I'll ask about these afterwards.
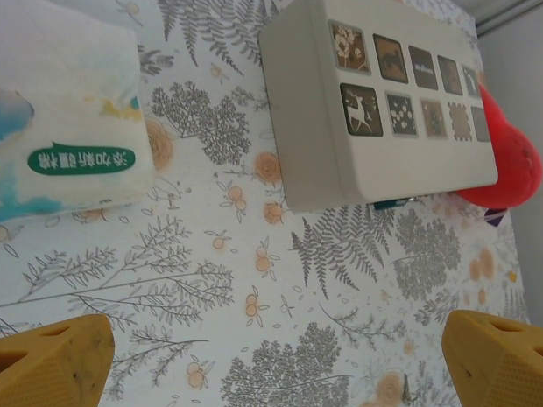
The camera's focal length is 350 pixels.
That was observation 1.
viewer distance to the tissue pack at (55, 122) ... 0.16 metres
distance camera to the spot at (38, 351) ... 0.07 metres
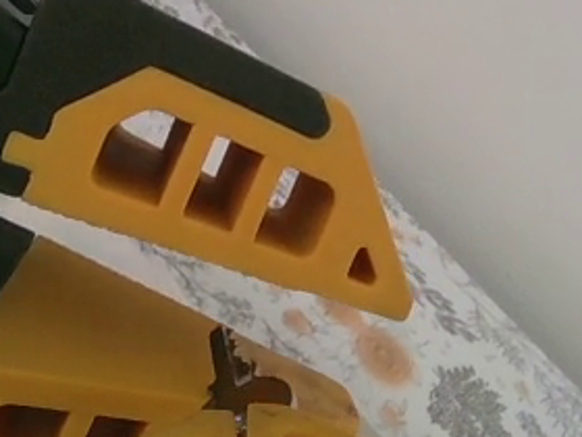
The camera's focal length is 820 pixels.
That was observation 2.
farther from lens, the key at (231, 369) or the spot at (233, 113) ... the key at (231, 369)
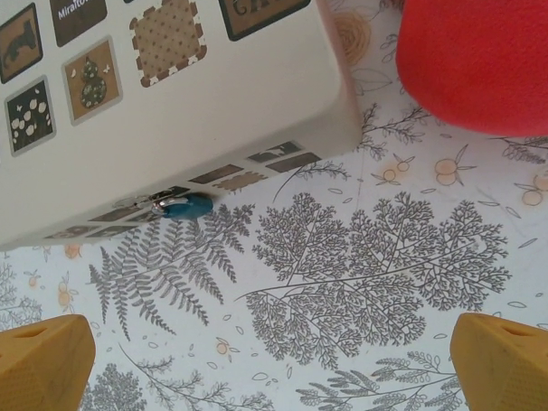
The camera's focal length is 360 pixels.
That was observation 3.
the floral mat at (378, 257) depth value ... 0.21 metres
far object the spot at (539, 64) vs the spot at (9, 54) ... the spot at (9, 54)
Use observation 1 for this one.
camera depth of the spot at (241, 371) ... 0.26 metres
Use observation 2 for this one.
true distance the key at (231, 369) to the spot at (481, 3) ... 0.52 metres
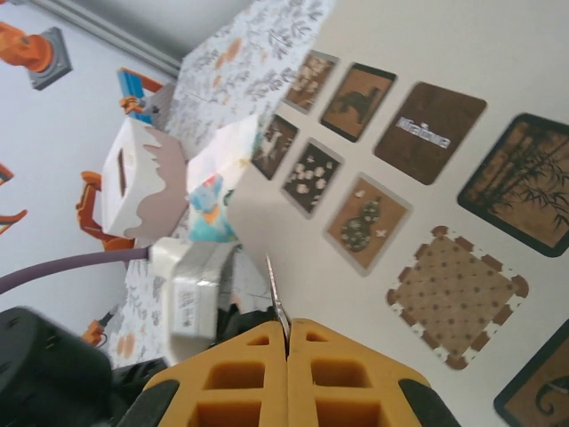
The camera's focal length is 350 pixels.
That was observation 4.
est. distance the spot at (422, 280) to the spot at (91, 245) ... 0.71 metres
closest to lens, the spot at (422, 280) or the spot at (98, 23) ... the spot at (422, 280)
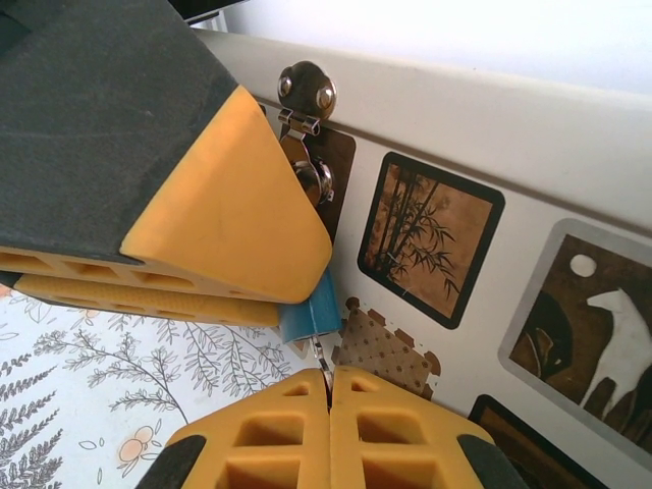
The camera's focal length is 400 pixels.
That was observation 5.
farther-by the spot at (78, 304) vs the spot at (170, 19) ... 0.03 metres
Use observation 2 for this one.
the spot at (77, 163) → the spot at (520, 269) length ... 0.57 metres
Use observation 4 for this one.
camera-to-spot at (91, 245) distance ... 0.69 metres
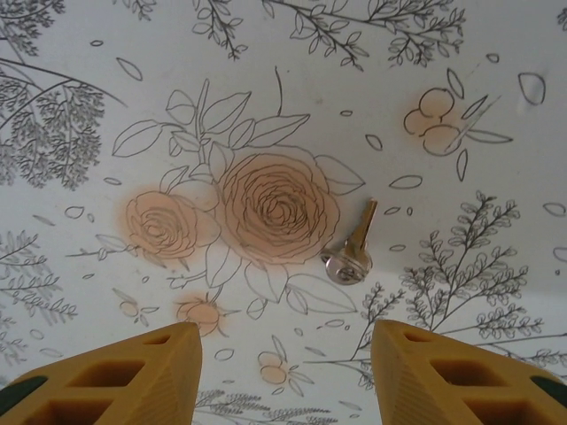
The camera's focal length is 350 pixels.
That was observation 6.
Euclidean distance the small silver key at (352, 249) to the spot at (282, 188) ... 0.03 metres
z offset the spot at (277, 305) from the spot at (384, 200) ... 0.02 metres
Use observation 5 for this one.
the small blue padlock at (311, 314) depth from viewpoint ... 0.09 metres
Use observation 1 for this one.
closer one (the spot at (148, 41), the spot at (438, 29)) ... the spot at (148, 41)
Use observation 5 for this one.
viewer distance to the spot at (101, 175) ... 0.06 metres
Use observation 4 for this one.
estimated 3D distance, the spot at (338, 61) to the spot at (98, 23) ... 0.68 metres
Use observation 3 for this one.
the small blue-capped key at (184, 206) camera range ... 0.22 metres
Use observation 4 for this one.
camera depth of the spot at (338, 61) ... 0.21 metres
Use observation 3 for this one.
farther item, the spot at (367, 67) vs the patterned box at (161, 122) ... the spot at (367, 67)
